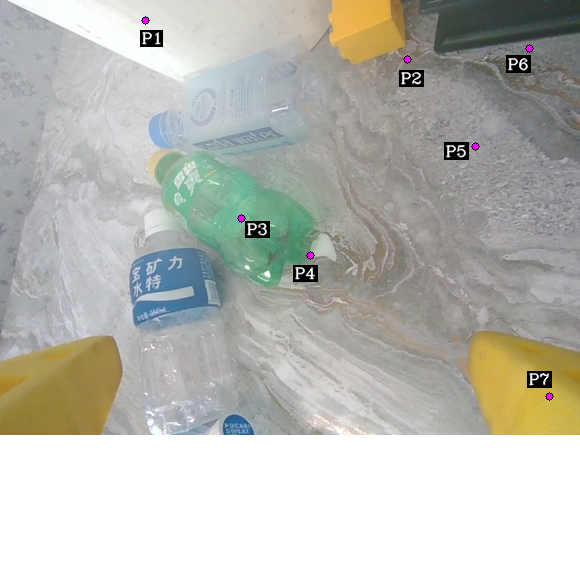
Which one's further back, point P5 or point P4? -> point P4
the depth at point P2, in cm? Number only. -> 23.2
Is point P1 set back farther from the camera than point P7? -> Yes
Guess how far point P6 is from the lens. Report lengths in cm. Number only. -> 19.3
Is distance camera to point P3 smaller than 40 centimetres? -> Yes
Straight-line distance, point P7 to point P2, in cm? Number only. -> 21.8
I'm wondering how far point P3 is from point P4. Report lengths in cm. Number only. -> 6.2
